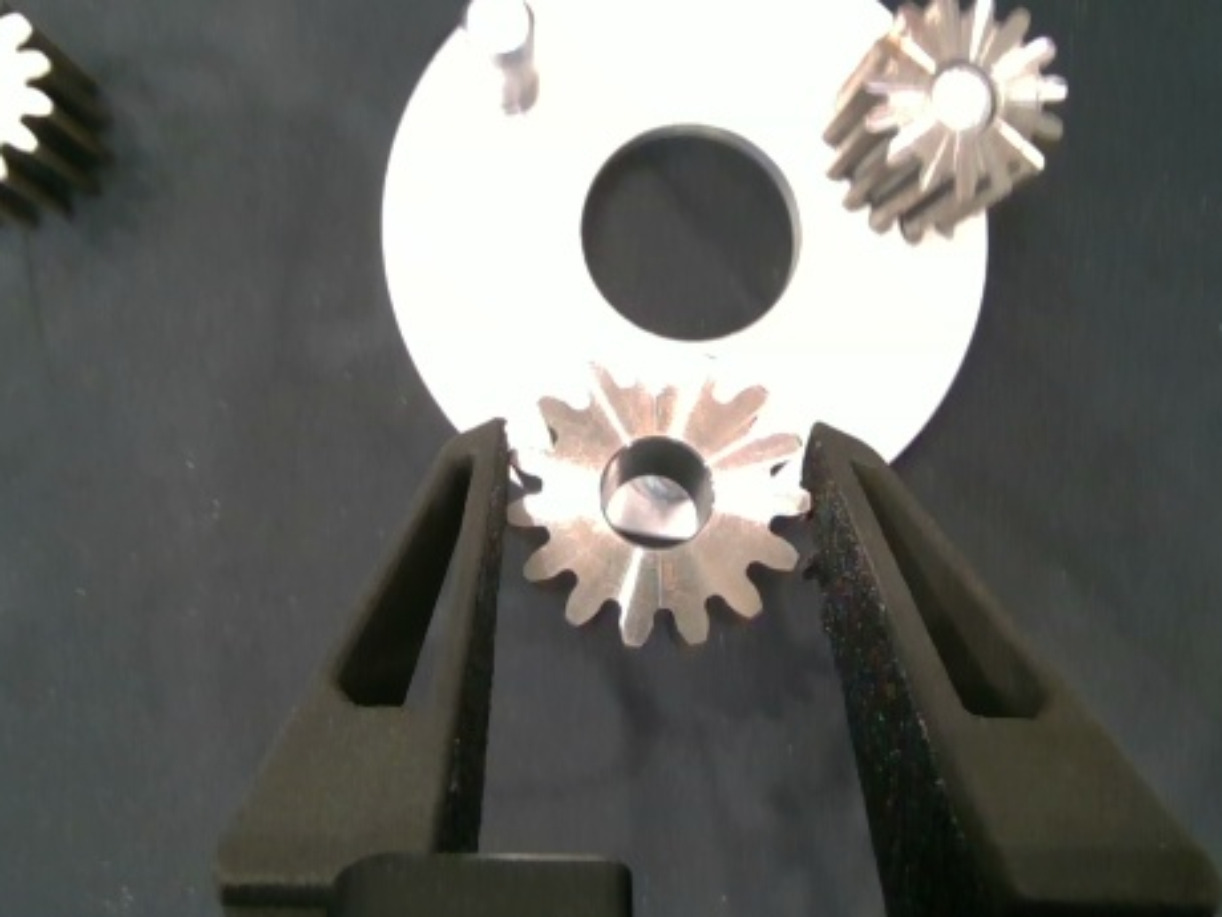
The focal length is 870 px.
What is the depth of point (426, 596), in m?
0.10
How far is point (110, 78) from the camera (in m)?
0.19
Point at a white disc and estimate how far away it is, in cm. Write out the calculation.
Pixel: (726, 67)
Edge pixels: (383, 228), (984, 228)
Size in pixels = 984 - 383 = 601 px
Actual size ≈ 13.3 cm
Distance from the camera = focal length * actual size / size in pixels = 870 * 13.3 / 601 = 19.3 cm
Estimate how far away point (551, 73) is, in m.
0.19
